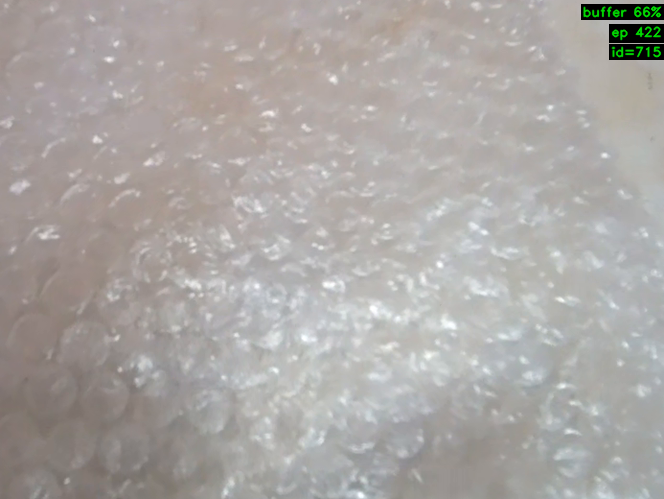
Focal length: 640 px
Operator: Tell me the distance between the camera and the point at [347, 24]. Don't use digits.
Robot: seventeen centimetres
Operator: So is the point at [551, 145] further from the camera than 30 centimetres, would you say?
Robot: no
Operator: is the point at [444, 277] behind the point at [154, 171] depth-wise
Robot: yes
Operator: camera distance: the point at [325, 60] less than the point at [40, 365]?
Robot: no
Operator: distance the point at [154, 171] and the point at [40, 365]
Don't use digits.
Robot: five centimetres
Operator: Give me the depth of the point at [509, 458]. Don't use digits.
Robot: seventeen centimetres
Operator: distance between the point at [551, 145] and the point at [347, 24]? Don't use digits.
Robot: six centimetres
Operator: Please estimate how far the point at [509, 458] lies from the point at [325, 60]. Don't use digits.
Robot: ten centimetres
